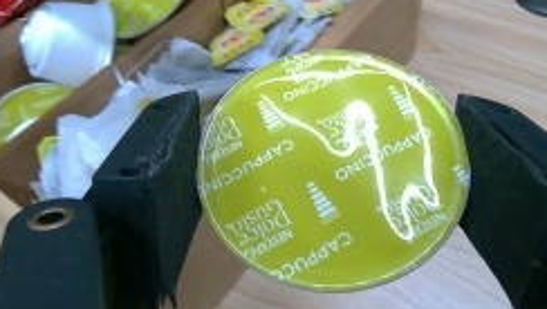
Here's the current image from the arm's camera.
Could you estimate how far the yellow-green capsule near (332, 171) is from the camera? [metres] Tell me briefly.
The camera is 0.082 m from the yellow-green capsule near (332, 171).

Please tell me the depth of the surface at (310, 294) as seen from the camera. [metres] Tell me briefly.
That's 0.218 m.

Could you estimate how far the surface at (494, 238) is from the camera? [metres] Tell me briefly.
0.081 m.

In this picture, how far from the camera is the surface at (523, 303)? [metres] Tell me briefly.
Its depth is about 0.076 m.

